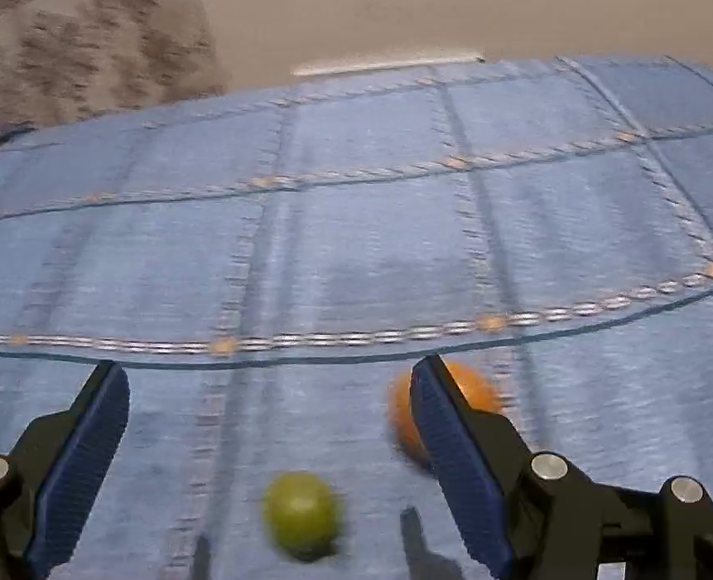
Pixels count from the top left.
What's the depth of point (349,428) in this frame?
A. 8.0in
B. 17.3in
A.
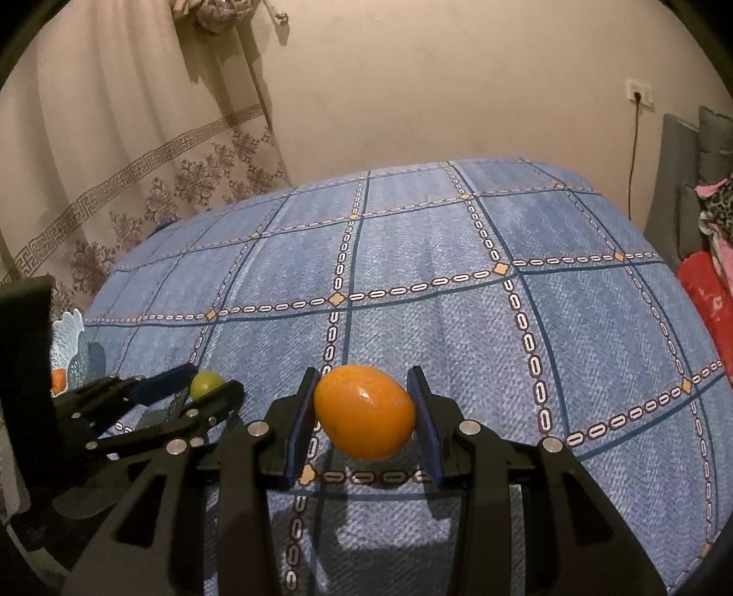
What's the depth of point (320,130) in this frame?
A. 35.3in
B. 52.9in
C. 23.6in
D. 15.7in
A.
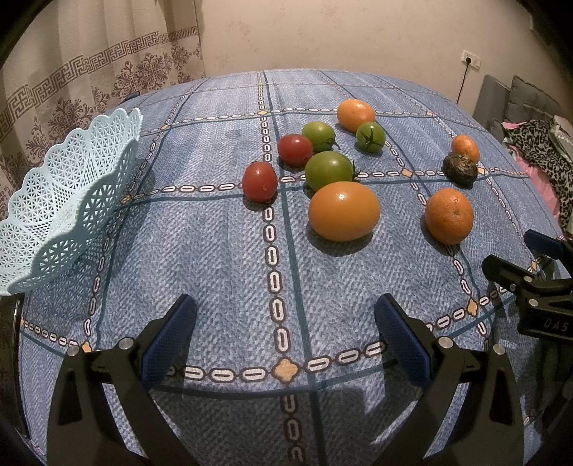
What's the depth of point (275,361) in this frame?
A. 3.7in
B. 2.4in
A.
